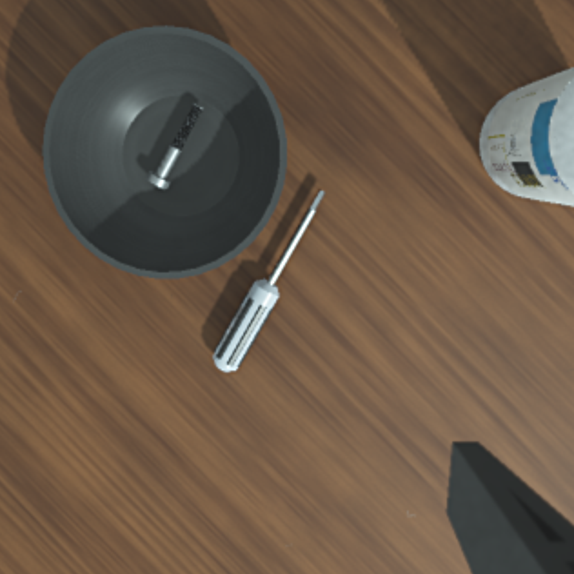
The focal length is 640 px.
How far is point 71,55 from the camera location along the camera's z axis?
0.301 meters

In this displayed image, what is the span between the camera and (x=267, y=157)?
0.288 m

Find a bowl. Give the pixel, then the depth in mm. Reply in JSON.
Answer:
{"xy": [135, 133], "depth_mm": 303}

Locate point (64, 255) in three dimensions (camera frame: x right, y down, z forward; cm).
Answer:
(-11.5, -1.7, 32.1)

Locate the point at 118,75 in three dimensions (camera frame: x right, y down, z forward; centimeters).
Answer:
(-7.7, -9.7, 28.3)

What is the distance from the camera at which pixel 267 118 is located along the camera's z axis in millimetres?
279

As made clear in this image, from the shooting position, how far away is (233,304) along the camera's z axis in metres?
0.321

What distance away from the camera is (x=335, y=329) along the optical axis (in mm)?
321

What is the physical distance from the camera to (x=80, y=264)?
0.321 metres

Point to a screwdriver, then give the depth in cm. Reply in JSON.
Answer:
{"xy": [258, 304], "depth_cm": 30.6}

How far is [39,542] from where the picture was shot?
13.89 inches

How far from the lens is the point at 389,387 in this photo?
32.5cm

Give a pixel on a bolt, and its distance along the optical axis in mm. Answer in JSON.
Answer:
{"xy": [173, 151], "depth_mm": 295}
